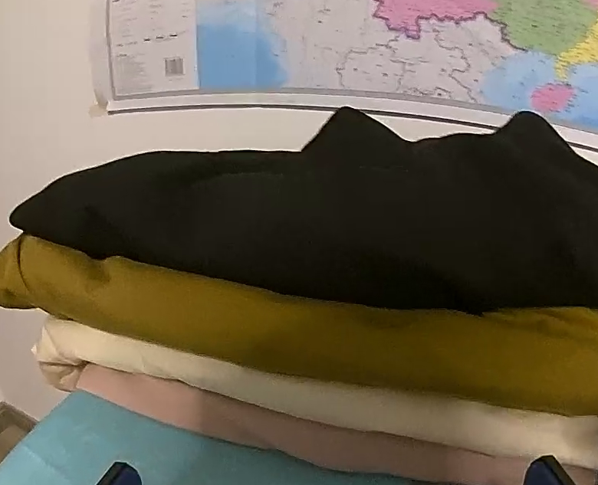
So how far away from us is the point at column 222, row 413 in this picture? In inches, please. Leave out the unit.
9.7
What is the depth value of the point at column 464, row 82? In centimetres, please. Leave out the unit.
39.0
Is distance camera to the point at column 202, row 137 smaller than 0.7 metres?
yep
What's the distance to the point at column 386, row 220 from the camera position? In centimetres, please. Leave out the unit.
22.0
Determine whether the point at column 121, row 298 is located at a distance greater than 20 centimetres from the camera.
yep
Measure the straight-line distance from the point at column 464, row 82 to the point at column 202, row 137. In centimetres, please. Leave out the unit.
29.4
